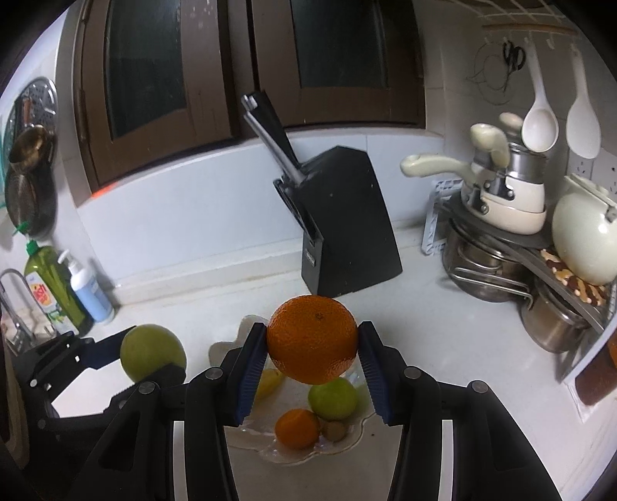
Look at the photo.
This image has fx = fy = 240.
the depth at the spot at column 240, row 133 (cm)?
35.2cm.

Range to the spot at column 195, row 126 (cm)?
31.0cm.

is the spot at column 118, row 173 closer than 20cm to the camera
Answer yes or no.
No.

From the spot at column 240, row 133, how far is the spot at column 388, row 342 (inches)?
16.2in.

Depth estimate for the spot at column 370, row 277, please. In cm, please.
39.6cm.

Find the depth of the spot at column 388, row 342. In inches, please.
12.3in.

